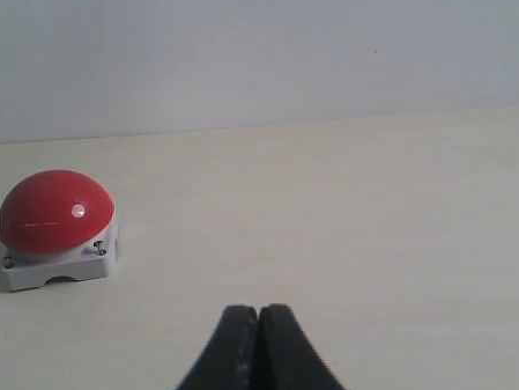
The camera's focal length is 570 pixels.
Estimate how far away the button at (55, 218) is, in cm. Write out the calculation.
Physical size ≈ 8.6 cm
Edge pixels: (49, 171), (63, 277)
Size in the image = √((63 - 49)² + (277 - 171)²) = 107 px
Depth = focal length × physical size / size in the image = 570 × 8.6 / 107 = 45.8 cm
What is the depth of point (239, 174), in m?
0.585
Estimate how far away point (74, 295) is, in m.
0.444
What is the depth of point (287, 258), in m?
0.456
